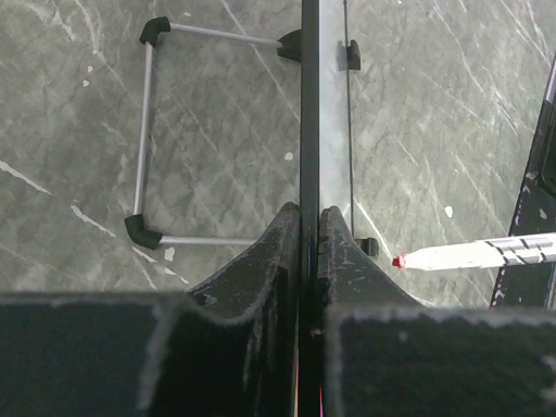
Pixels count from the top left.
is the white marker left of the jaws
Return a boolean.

false

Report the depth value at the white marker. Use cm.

16.2 cm

